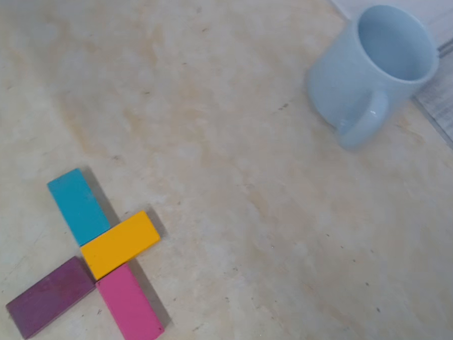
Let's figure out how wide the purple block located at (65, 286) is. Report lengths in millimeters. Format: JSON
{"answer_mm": 29}

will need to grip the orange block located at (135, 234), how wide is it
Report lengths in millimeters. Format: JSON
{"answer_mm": 28}

